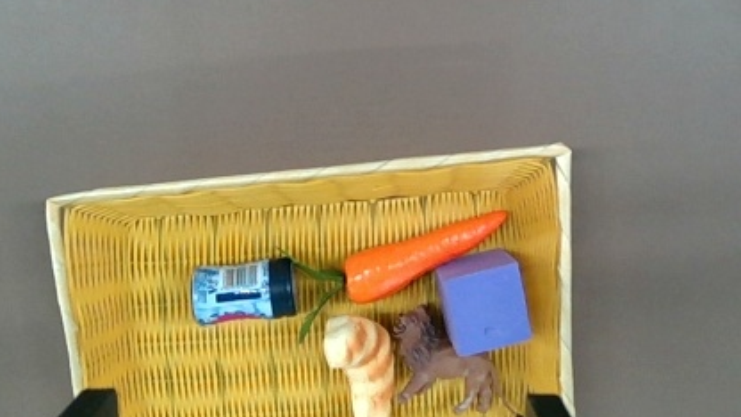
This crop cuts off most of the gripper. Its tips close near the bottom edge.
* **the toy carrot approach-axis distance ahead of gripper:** 37.6 cm
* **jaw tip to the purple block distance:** 37.0 cm
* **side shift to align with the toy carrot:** right: 1.6 cm
